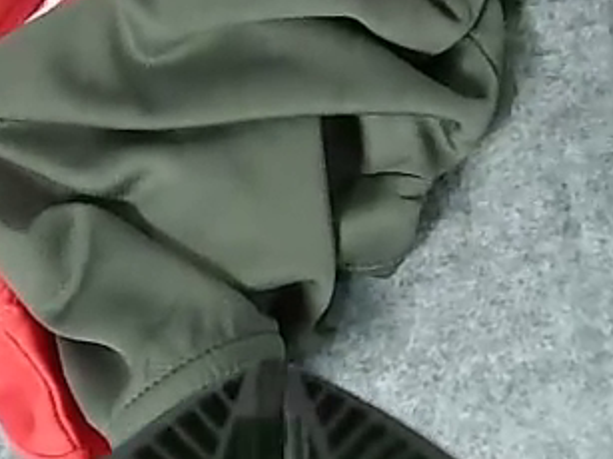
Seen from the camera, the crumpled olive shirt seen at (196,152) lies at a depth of 8.9 inches.
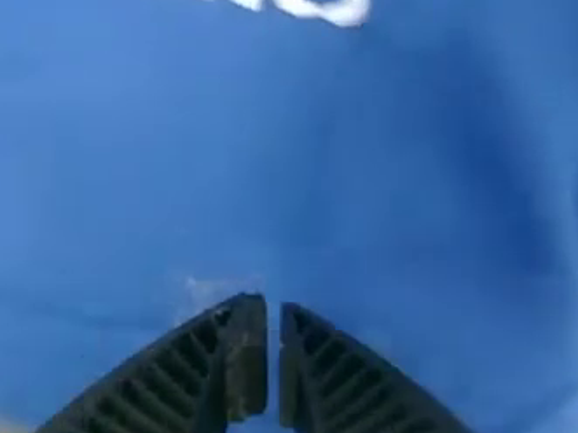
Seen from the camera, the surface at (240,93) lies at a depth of 6.3 inches.
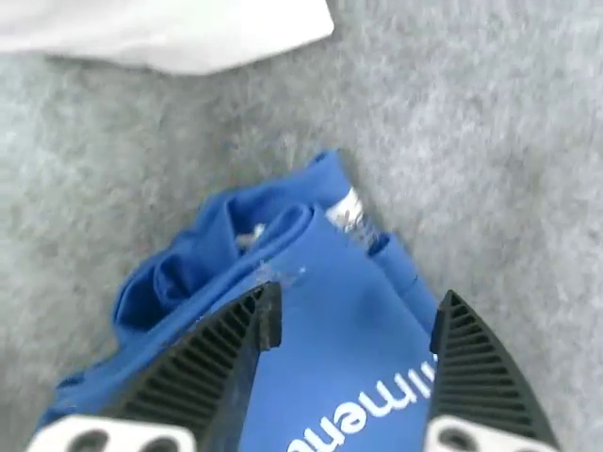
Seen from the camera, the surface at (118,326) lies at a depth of 6.7 inches.
